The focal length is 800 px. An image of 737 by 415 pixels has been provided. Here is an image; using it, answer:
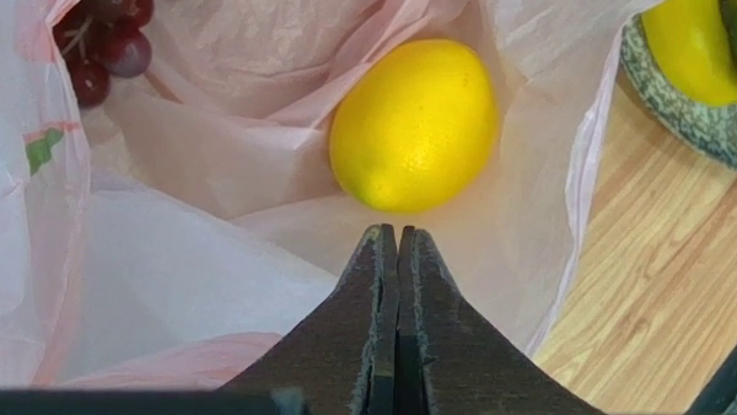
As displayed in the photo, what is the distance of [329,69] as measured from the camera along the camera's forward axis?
0.360 metres

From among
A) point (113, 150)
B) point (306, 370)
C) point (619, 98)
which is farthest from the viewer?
point (619, 98)

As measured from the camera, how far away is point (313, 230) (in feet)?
1.111

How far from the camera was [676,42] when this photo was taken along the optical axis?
0.383m

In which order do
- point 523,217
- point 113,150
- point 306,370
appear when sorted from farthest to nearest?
point 113,150 → point 523,217 → point 306,370

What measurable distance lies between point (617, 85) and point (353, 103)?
0.162 meters

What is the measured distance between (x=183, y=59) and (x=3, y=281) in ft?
0.609

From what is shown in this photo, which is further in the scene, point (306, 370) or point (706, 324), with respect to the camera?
point (706, 324)

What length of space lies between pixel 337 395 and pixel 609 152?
0.364m

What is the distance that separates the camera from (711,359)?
17.43 inches

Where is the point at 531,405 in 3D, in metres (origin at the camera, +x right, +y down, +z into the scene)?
(0.016, 0.019, 0.080)

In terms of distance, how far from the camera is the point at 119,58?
0.315 metres

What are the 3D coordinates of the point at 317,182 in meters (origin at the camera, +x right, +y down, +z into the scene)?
(-0.022, -0.011, 0.347)

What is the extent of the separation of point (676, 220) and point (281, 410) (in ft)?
1.412

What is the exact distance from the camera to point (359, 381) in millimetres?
81

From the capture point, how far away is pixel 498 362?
3.38 inches

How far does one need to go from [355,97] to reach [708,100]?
197 mm

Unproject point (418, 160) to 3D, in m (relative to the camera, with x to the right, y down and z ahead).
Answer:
(0.020, -0.019, 0.319)

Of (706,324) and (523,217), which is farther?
(706,324)

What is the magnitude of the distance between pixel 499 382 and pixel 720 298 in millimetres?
406

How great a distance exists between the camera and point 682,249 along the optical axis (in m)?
0.432

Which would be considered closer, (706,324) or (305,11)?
(305,11)

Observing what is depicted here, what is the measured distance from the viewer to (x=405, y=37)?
363 mm
